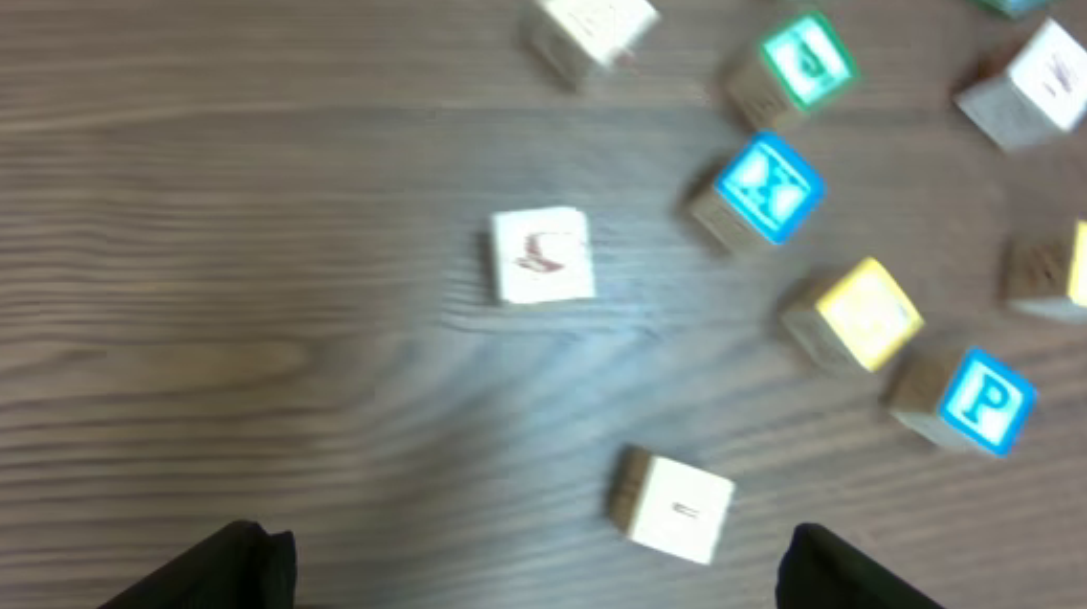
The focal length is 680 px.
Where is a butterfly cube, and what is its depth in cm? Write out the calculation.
Position in the image: (767, 193)
Opposite edges: (721, 239), (801, 156)
Apparent span = √((801 − 721)² + (239 − 156)²) = 115 px
Real span ≈ 4.1 cm
Distance from the camera = focal length × real span ÷ apparent span = 680 × 4.1 ÷ 115 = 24.2 cm
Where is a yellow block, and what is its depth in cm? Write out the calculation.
Position in the image: (874, 319)
Opposite edges: (842, 281), (900, 348)
Apparent span = √((900 − 842)² + (348 − 281)²) = 89 px
Real span ≈ 3.2 cm
Distance from the camera = focal length × real span ÷ apparent span = 680 × 3.2 ÷ 89 = 24.4 cm
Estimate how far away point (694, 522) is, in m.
0.233
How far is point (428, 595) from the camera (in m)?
0.252
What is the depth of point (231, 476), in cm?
24.6
